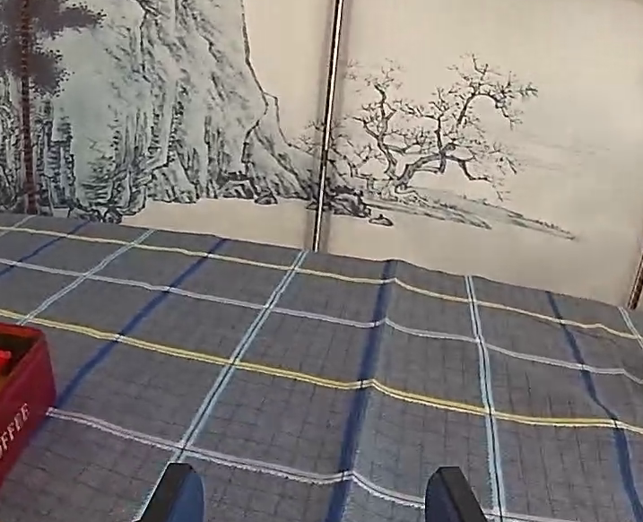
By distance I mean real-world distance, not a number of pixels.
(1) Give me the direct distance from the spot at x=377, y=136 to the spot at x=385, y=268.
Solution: About 214 millimetres.
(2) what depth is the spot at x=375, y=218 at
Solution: About 802 millimetres.
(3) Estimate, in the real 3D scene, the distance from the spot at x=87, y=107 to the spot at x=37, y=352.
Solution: About 586 millimetres.
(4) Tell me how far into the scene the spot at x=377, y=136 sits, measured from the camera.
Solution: About 766 millimetres.
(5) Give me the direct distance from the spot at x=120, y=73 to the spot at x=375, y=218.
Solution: About 445 millimetres.
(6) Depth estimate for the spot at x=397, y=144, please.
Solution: About 764 millimetres.
